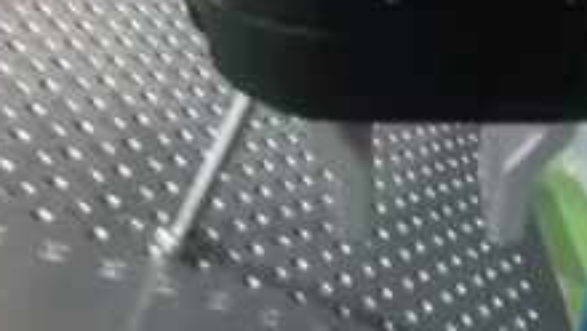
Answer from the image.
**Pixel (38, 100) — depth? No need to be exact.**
35 cm

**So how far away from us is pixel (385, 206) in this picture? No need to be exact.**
40 cm

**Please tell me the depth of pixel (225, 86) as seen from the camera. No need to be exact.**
42 cm

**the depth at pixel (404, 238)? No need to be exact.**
38 cm

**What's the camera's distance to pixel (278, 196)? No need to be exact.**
37 cm

